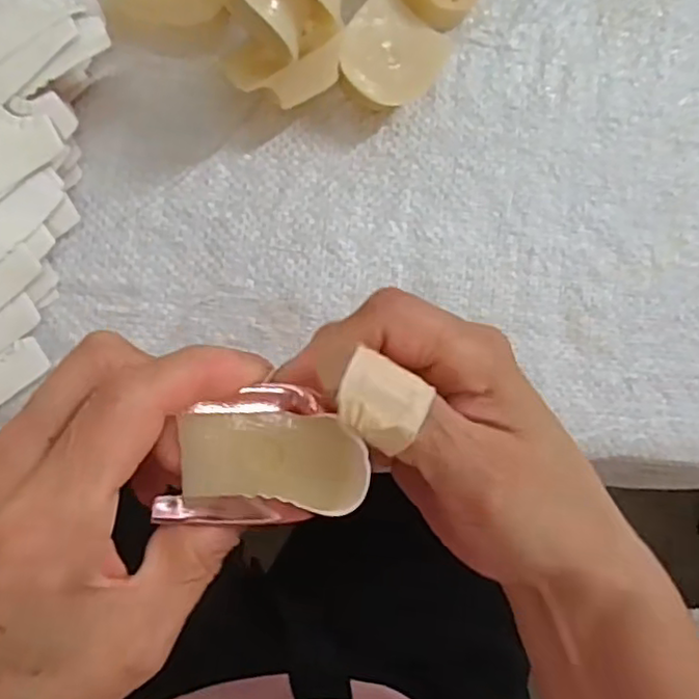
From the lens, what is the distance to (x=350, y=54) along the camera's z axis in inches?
10.64

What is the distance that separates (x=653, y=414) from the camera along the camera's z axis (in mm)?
307

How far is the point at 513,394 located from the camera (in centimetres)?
19.6

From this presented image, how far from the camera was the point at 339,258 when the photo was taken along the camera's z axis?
0.283 metres

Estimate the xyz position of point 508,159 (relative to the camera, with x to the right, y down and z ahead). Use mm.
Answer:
(69, -82, 304)

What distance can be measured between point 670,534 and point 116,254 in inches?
41.65

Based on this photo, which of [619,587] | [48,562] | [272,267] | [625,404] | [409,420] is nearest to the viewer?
[48,562]

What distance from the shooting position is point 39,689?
6.16 inches

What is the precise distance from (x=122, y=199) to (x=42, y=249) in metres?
0.037

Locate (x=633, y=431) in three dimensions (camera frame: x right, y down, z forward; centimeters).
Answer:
(12.4, 3.7, 30.4)

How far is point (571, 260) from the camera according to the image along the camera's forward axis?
306 millimetres

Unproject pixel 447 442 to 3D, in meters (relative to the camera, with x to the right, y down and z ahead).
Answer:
(0.025, 0.025, 0.177)

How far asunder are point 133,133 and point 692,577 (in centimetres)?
112.6

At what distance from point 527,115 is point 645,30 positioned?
7.0 centimetres

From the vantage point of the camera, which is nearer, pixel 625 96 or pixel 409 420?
pixel 409 420

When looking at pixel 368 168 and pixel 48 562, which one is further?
pixel 368 168

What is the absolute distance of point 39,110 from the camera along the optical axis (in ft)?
0.791

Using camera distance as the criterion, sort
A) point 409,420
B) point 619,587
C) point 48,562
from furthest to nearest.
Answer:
1. point 619,587
2. point 409,420
3. point 48,562

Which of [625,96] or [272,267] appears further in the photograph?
[625,96]

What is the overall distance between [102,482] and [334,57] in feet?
0.623

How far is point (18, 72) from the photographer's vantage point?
237 millimetres

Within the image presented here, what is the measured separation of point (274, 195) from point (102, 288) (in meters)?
0.079

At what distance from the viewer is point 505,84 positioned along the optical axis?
0.306 m
